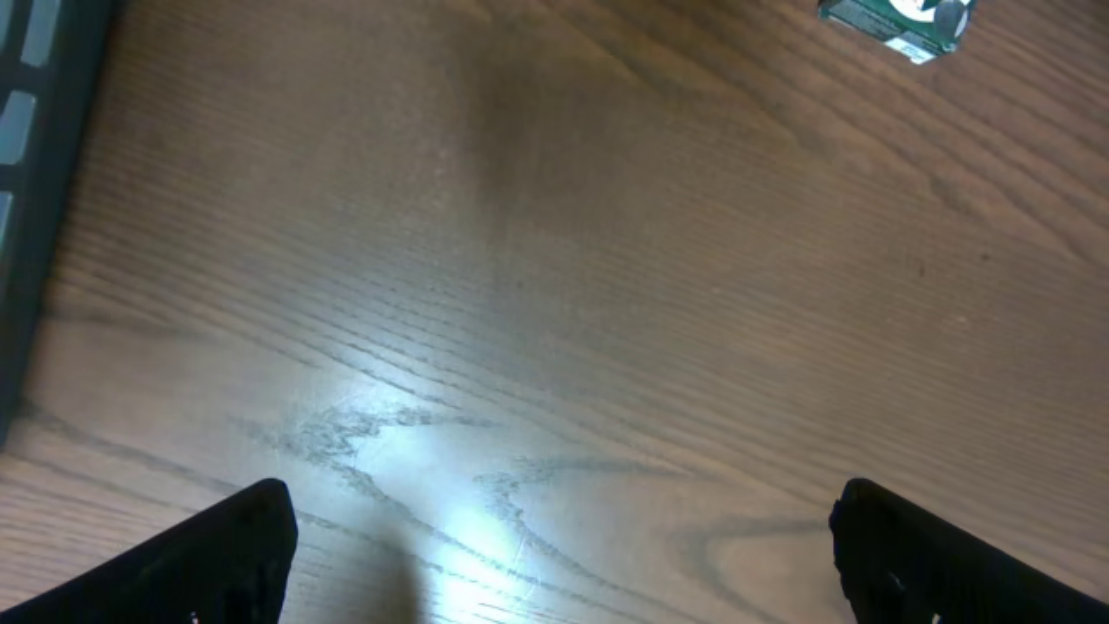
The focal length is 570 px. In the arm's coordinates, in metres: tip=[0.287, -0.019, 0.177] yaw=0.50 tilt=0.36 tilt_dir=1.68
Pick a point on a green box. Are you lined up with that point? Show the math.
Green box: pixel (919, 26)
Spot straight below the gripper: (501, 335)
Gap right in the image ≈ 0.191 m
Gap up in the image ≈ 0.149 m
Image right, in the arm's axes = (cos(yaw), sin(yaw)) = (cos(0.50), sin(0.50)) = (0.878, 0.479)
Image up, in the arm's axes = (-sin(yaw), cos(yaw)) = (-0.479, 0.878)
Move = gap right × image right + gap up × image up = 0.191 × (0.878, 0.479) + 0.149 × (-0.479, 0.878) = (0.096, 0.222) m
New position = tip + move = (0.287, -0.019) + (0.096, 0.222) = (0.383, 0.203) m
Length of the move = √(0.096² + 0.222²) = 0.242 m
Lined up (within 0.02 m)? 0.242 ≥ 0.02, so no
